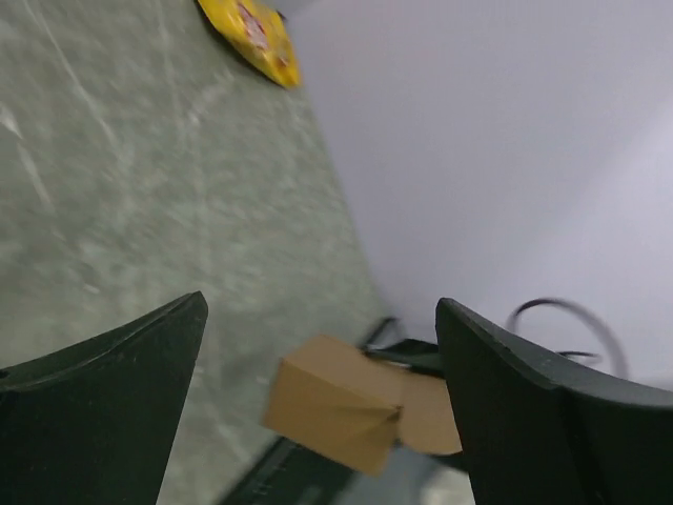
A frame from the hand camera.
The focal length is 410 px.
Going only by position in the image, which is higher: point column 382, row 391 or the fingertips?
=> the fingertips
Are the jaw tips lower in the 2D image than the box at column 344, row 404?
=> no
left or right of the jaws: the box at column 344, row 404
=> right
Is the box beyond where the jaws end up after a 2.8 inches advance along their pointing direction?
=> no
